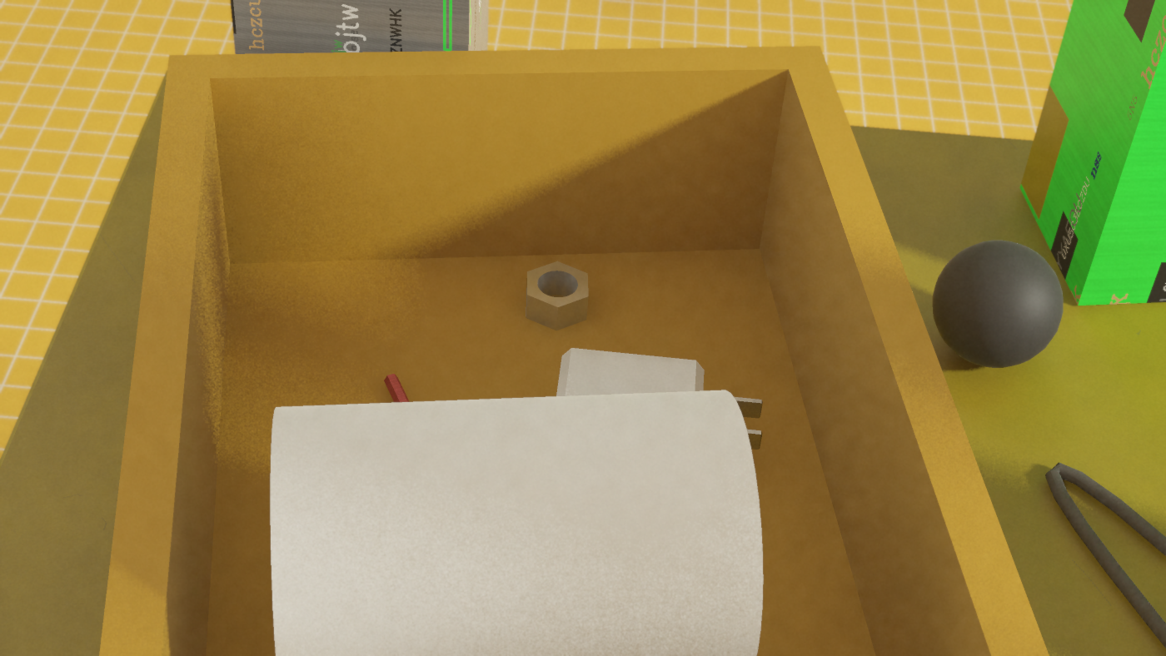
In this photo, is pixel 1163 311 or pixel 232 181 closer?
pixel 232 181

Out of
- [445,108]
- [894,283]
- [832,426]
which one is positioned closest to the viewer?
[894,283]

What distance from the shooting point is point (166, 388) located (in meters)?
0.417

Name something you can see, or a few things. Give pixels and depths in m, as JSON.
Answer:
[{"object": "ball", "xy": [998, 304], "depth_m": 0.522}]

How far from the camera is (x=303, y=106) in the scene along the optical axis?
52.3 centimetres

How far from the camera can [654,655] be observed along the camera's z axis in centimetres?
37.5

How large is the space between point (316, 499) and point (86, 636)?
0.411 ft

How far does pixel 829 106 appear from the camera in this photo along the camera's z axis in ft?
1.705

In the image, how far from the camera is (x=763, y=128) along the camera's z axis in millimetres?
548

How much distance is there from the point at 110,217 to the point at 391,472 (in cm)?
25.2

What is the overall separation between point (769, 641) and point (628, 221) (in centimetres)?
16.3

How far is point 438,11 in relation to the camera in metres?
0.523

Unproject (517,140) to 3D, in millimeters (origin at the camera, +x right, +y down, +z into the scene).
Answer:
(-20, -58, 540)

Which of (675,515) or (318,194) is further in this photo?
(318,194)

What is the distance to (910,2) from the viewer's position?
2.370 m

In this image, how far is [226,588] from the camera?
1.521 feet

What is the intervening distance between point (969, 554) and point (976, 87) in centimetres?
191.5

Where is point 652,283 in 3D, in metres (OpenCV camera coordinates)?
(0.023, -0.015, 0.565)
